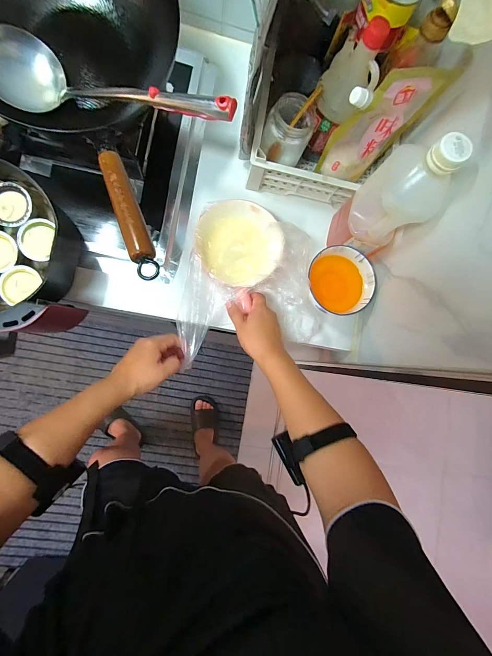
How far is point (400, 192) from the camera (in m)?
0.411
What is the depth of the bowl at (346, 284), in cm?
54.0
